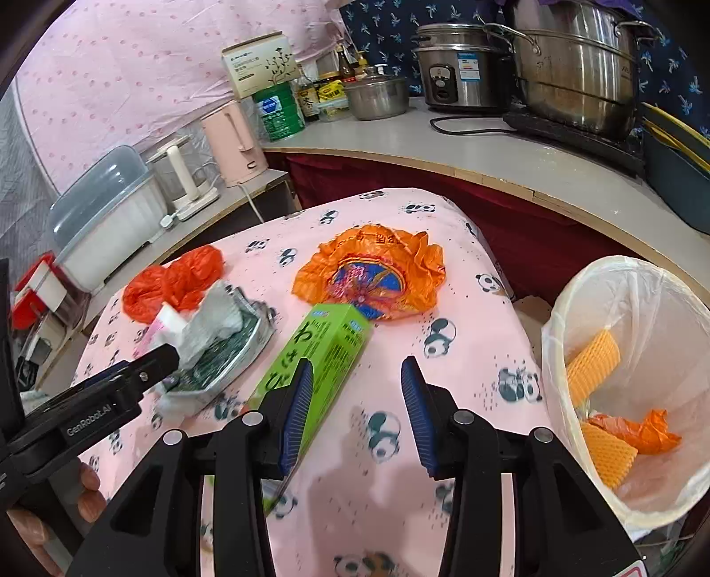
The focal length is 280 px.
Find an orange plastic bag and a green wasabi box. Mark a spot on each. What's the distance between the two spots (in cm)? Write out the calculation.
Orange plastic bag: pixel (390, 273), depth ~ 23.2 cm
Green wasabi box: pixel (331, 335), depth ~ 18.6 cm
Difference in the image plane ~ 6.5 cm
Depth difference = 23.2 - 18.6 = 4.6 cm
Total distance = sqrt(difference in the image plane**2 + depth difference**2) = sqrt(6.5**2 + 4.6**2) = 8.0 cm
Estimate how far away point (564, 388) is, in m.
0.127
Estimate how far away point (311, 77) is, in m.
0.877
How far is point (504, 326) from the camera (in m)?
0.180
